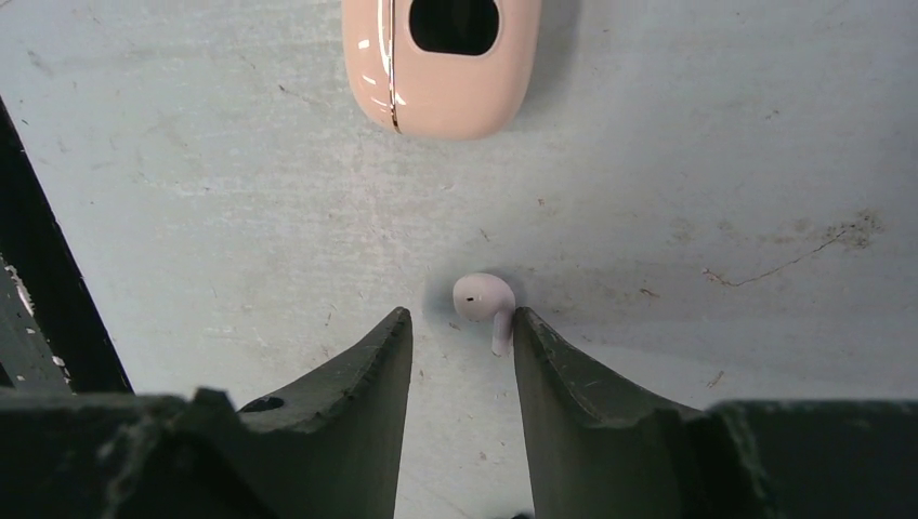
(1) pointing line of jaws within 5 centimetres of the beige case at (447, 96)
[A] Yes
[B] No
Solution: [B]
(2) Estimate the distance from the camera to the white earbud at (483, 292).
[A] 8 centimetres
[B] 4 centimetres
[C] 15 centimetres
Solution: [C]
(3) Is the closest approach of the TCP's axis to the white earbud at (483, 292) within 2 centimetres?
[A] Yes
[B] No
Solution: [A]
